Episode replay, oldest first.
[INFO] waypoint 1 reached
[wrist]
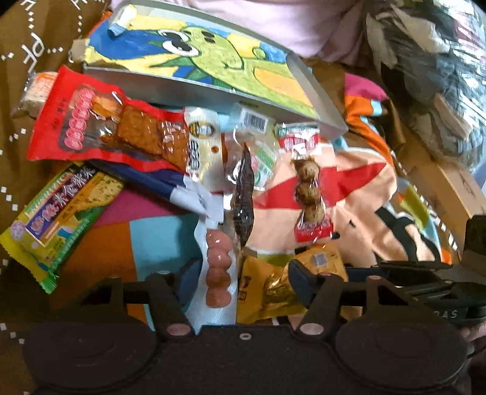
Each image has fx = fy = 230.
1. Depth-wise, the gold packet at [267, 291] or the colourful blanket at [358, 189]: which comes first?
The gold packet
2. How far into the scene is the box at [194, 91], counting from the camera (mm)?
188 mm
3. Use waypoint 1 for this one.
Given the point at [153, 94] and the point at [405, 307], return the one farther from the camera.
The point at [153, 94]
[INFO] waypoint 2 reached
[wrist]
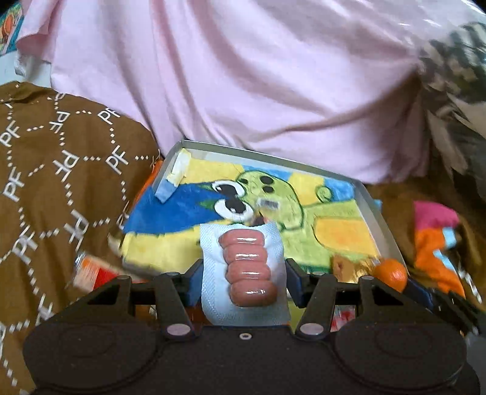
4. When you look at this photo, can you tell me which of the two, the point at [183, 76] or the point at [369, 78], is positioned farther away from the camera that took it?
The point at [369, 78]
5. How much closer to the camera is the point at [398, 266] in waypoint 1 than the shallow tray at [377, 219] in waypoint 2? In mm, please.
166 mm
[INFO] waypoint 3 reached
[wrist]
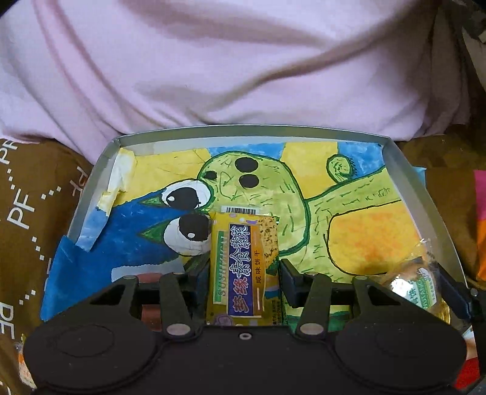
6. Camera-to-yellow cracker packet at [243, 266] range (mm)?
144 mm
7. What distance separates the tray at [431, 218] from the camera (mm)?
182 mm
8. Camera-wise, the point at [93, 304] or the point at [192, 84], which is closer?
The point at [93, 304]
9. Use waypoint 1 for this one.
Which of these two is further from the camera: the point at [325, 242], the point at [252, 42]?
The point at [252, 42]
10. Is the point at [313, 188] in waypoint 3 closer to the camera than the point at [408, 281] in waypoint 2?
No
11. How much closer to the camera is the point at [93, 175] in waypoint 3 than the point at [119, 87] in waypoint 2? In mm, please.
90 mm
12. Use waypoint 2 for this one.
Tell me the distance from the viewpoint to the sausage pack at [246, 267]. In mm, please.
141 mm
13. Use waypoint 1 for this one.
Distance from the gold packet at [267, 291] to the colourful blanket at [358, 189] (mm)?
240 mm
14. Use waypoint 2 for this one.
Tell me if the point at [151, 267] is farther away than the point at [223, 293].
Yes
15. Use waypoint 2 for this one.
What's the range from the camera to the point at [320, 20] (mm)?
293 mm
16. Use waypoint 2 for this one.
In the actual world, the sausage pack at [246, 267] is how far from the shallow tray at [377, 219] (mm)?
309 mm
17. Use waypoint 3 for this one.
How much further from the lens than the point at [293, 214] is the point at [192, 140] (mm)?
39 mm
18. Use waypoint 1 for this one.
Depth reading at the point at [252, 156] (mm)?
201 mm
